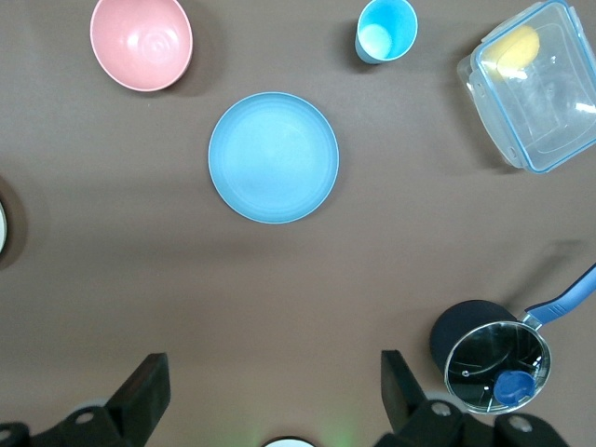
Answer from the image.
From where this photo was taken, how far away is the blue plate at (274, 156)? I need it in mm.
around 566 mm
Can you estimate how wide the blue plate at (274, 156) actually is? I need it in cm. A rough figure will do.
around 20 cm
